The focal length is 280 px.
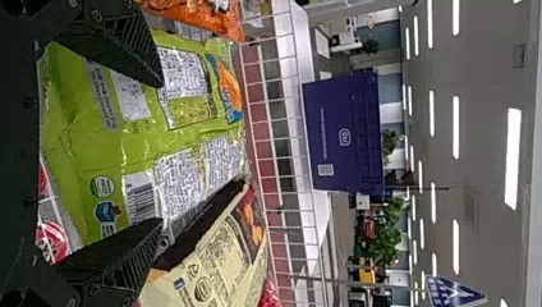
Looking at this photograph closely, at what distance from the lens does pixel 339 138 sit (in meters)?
1.202

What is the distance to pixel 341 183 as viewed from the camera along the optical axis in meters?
1.250

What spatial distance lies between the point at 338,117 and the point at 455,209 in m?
6.151

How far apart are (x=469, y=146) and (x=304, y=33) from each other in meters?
5.201

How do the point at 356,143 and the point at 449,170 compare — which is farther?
the point at 449,170

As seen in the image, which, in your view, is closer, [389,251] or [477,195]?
[477,195]

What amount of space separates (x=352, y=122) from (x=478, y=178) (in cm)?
486.6

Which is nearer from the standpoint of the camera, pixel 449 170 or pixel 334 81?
pixel 334 81

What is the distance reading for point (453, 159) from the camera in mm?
6025

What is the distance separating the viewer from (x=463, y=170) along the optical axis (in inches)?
216.05

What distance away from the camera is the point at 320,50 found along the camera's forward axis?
284.19 inches

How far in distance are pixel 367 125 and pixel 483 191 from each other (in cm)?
470.3

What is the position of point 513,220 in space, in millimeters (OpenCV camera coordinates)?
(3233, 912, 3660)

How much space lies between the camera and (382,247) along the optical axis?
9.006 meters

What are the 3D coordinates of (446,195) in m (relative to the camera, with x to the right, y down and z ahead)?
(4.133, 1.006, 6.466)

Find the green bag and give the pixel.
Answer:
(77,147)

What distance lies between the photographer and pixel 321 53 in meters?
7.294

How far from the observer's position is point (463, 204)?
5479 millimetres
